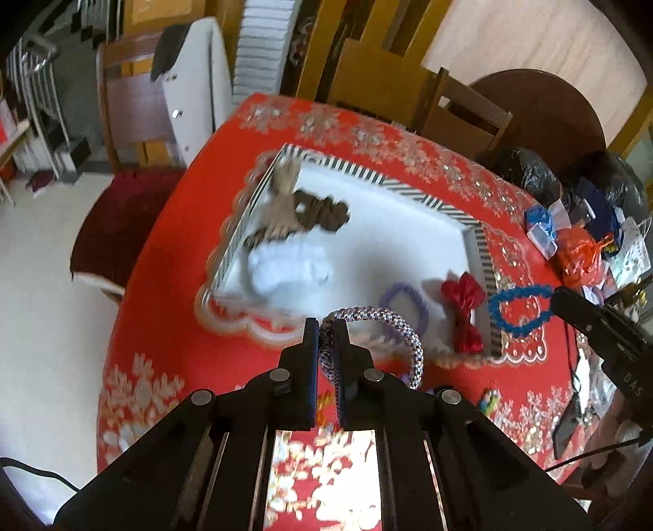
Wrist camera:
How far is the spot at pixel x=344, y=263 away from the spot at pixel x=434, y=322?
A: 3.5 centimeters
B: 25.0 centimeters
C: 6.7 centimeters
D: 13.0 centimeters
D
Tell me by how much the spot at pixel x=301, y=60 is farther from the camera than the spot at pixel x=155, y=291.
A: 58.9 centimeters
B: 34.6 centimeters
A
What's the depth of the spot at pixel x=344, y=263 in this frame?
A: 46.2 centimeters
B: 17.1 centimeters
C: 76.0 centimeters
D: 28.1 centimeters
D
From where the camera stands, is the spot at pixel x=114, y=213 or the spot at pixel x=474, y=243 closer?
A: the spot at pixel x=474, y=243
B: the spot at pixel x=114, y=213
A
Of the spot at pixel x=281, y=228 and the spot at pixel x=434, y=322, which one is farther from the camera?
A: the spot at pixel x=281, y=228
B: the spot at pixel x=434, y=322
B
